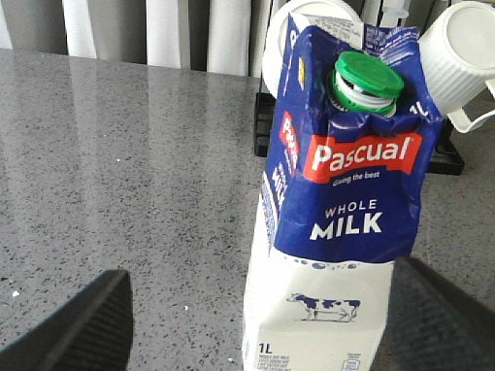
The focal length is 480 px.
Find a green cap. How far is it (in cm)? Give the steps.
Location: (360, 68)
Endpoints: (339, 56), (400, 91)
Size in the image = sqrt((400 - 339)^2 + (91 - 56)^2) = 70 px
Real size: about 2.9 cm
Depth = focal length * real size / size in the image = 480 * 2.9 / 70 = 19.9 cm
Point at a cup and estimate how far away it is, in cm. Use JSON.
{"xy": [468, 48], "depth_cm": 41.7}
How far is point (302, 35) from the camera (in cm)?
21.4
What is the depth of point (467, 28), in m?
0.422
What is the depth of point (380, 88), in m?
0.192
